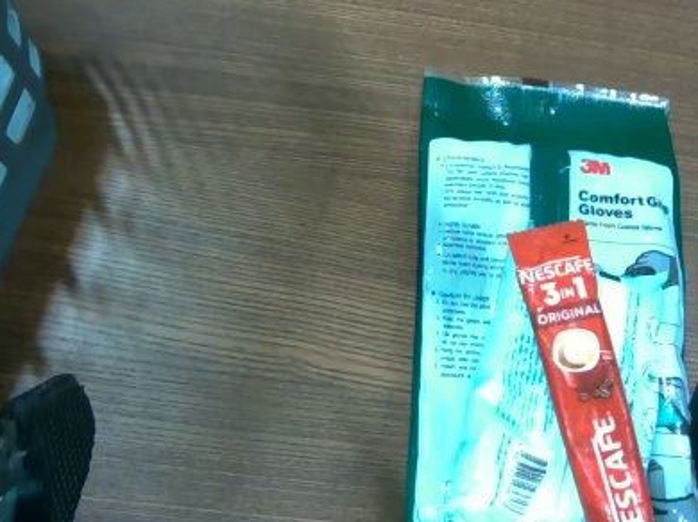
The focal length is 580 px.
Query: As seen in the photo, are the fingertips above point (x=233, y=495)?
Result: yes
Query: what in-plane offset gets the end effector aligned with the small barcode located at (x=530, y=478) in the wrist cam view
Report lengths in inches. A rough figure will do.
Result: right by 2 / down by 5
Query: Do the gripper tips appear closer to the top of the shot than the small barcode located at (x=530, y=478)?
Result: yes
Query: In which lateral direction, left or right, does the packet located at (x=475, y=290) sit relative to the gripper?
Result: right
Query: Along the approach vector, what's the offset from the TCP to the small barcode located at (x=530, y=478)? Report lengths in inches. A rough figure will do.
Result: 3
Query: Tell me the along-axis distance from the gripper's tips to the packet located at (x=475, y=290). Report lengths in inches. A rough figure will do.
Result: 6
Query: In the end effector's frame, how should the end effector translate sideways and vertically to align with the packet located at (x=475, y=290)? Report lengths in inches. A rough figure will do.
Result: right by 1 / down by 3
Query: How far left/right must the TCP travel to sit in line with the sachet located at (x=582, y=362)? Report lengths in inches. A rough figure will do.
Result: right by 3
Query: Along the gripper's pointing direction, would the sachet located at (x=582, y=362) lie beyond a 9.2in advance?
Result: no
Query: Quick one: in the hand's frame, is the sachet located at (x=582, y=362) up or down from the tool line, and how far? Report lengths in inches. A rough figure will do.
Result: down by 3
